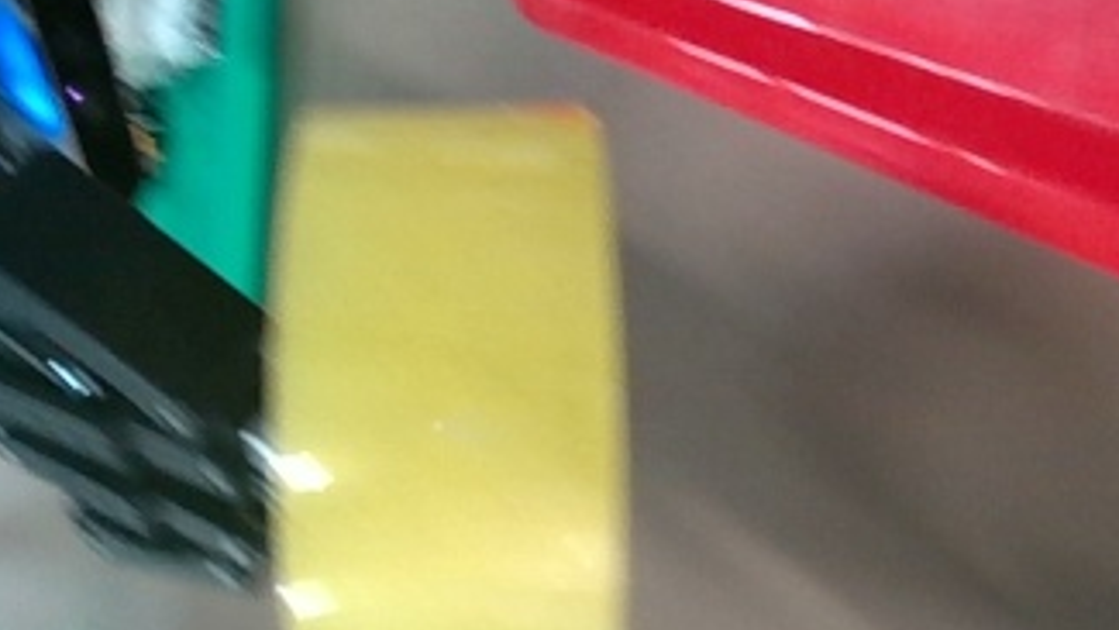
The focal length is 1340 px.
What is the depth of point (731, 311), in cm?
42.6
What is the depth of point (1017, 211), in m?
0.300
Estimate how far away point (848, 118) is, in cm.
34.1
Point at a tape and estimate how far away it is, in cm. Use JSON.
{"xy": [456, 418], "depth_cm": 20.4}
